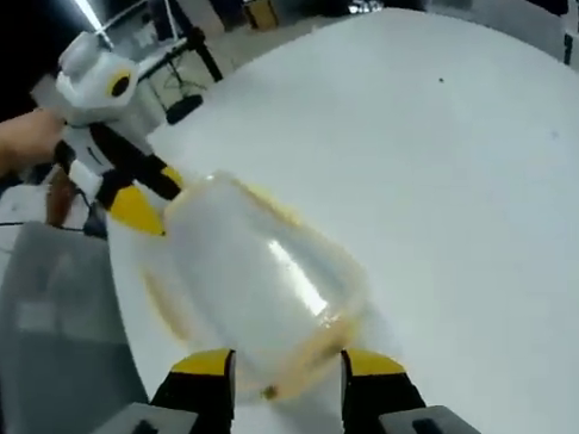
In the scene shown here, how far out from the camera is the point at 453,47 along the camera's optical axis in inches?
15.56

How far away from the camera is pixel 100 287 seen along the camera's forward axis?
0.285 meters

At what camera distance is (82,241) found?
320 mm

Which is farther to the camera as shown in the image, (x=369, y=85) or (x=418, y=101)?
(x=369, y=85)

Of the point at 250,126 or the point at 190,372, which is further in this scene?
the point at 250,126

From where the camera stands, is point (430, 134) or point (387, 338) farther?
point (430, 134)

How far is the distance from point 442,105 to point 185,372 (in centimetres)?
40.1

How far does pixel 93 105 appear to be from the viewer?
0.502ft

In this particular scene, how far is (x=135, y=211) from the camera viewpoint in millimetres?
172

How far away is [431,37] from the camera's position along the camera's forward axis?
0.446 m

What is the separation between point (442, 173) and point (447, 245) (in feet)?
0.278

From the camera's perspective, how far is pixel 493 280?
6.15 inches

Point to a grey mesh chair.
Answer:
(55,332)

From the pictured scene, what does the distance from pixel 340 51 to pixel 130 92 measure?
1.567 ft

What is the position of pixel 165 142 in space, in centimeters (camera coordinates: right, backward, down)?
(-26.6, -47.9, -16.4)

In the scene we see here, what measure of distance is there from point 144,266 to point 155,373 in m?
0.143

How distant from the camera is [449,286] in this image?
0.170 m

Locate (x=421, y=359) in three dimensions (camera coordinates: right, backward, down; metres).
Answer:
(0.099, -0.148, 0.105)

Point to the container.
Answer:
[257, 278]
